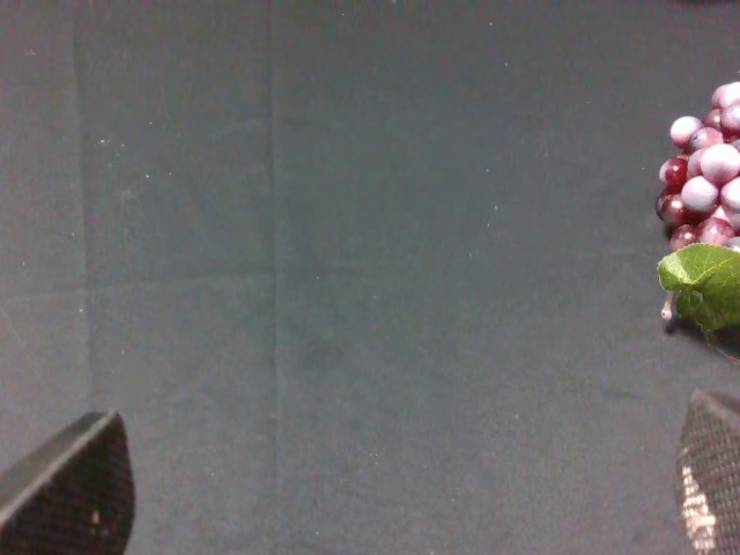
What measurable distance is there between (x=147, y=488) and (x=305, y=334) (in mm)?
109

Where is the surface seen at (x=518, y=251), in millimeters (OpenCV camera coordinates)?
(88, -13, 415)

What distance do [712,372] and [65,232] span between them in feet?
1.216

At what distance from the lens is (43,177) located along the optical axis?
17.16 inches

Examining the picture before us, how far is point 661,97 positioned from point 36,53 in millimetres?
430

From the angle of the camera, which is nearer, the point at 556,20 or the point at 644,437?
the point at 644,437

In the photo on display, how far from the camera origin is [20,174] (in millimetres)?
437

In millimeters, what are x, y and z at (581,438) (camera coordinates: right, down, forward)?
(107, 83, 357)

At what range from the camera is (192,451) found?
350 mm

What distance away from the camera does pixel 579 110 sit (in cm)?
47.4

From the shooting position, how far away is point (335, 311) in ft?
1.287

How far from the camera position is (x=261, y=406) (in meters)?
0.363

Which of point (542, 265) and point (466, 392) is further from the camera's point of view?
point (542, 265)

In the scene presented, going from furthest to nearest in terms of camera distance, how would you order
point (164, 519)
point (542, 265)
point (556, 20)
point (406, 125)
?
1. point (556, 20)
2. point (406, 125)
3. point (542, 265)
4. point (164, 519)

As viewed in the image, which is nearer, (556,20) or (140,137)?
(140,137)

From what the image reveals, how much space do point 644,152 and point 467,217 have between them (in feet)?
0.423

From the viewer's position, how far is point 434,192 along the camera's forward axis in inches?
17.20

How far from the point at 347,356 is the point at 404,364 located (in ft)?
0.101

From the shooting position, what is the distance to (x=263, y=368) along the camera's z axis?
373mm

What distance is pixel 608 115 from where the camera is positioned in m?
0.473

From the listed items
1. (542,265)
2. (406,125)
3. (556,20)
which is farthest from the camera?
(556,20)

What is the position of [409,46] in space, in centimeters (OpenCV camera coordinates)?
(2.9, -16.2, 50.3)

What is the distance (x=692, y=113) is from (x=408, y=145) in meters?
0.192
